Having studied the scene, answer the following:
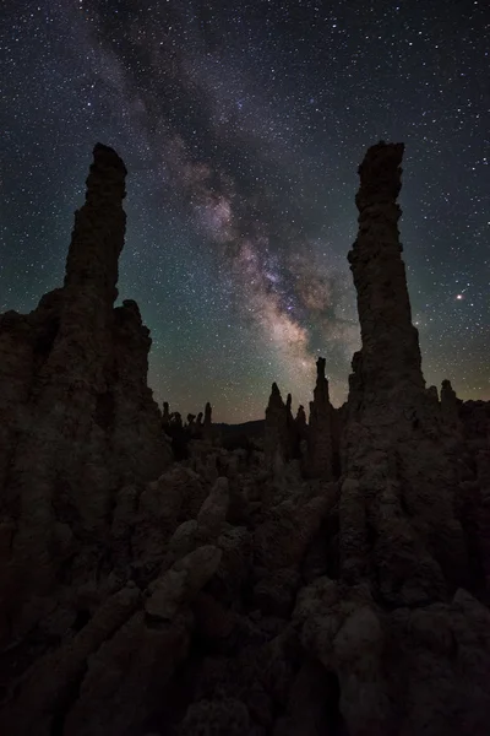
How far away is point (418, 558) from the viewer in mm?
7418

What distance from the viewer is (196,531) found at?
817 centimetres

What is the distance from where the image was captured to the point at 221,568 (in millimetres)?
8250

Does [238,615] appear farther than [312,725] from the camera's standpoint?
Yes

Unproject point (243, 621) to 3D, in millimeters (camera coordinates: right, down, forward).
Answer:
(-39, 5310, 7434)

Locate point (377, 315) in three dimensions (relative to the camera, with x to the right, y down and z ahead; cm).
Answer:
(403, -158, 1073)

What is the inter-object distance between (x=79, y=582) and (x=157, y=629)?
2978mm

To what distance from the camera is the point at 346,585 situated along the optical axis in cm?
695

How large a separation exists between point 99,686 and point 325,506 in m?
6.02

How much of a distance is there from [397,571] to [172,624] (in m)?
4.65

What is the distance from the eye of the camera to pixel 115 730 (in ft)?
17.7

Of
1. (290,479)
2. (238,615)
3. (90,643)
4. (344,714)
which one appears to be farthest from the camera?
(290,479)

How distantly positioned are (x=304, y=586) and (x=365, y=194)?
12068 millimetres

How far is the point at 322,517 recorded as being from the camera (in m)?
9.41

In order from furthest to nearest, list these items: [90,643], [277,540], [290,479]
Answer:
[290,479], [277,540], [90,643]

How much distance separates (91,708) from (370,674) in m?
4.39

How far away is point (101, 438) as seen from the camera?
10.4 metres

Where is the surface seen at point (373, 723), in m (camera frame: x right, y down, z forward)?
(1.70, 4.70, 4.69)

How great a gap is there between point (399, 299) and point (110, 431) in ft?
32.1

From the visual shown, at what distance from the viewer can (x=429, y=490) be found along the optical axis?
28.3 feet

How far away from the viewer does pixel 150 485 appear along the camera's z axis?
9.62 meters

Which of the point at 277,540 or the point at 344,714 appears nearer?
the point at 344,714
